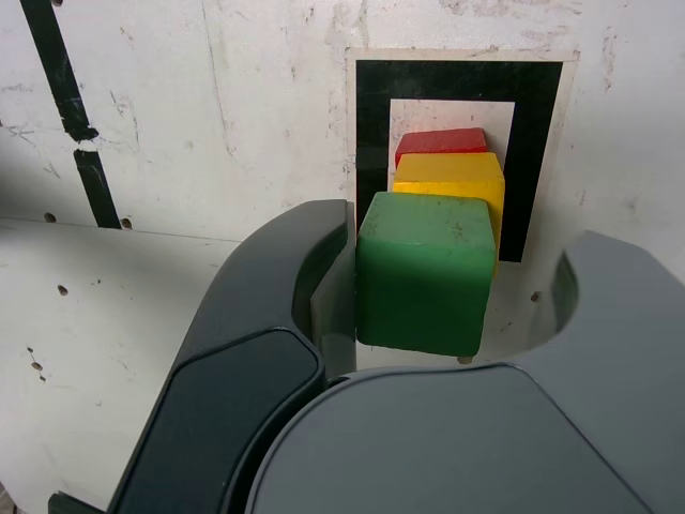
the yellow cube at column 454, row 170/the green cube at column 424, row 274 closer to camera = the green cube
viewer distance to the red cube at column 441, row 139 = 7.7 in
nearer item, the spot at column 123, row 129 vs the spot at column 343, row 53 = the spot at column 343, row 53
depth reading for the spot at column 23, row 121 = 10.6 in
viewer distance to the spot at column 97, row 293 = 13.0 in
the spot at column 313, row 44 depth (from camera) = 8.2 in
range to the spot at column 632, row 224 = 8.5 in
